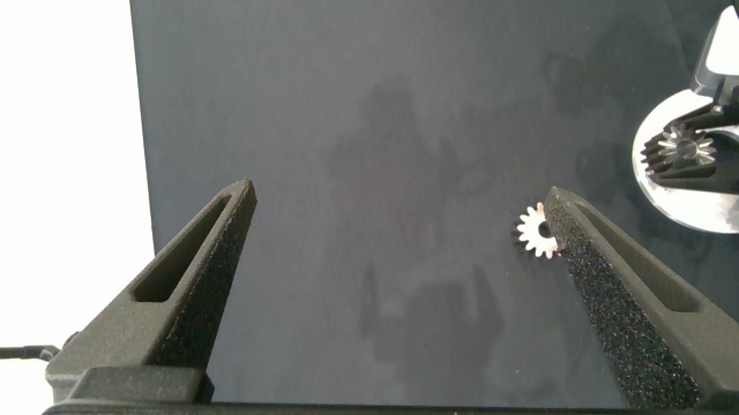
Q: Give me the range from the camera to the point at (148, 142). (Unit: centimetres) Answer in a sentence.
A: Along the camera's viewing axis, the point at (148, 142) is 45.2 centimetres out.
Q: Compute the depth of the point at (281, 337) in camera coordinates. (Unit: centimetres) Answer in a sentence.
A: The camera sees the point at (281, 337) at a depth of 38.8 centimetres.
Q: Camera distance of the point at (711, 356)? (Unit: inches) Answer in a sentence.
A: The estimated depth of the point at (711, 356) from the camera is 2.6 inches.
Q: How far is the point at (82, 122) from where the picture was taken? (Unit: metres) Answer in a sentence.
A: The distance from the camera to the point at (82, 122) is 0.473 metres.
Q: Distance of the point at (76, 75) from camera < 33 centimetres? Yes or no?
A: no
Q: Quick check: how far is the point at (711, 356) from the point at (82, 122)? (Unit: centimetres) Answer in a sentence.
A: Going straight from the point at (711, 356) to the point at (82, 122) covers 60.4 centimetres.
